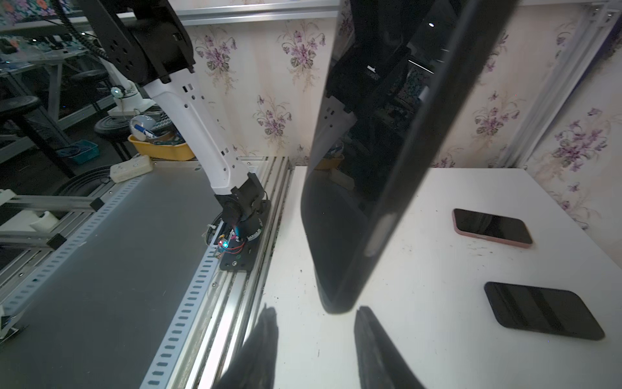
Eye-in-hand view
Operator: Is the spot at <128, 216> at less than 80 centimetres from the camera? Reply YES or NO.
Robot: YES
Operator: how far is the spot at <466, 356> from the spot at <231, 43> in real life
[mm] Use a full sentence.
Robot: A straight line from the spot at <231, 43> to the spot at <466, 356> would be 794 millimetres long.
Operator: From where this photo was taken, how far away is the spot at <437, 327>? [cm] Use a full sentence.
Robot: In camera coordinates, the spot at <437, 327> has a depth of 37.2 centimetres.
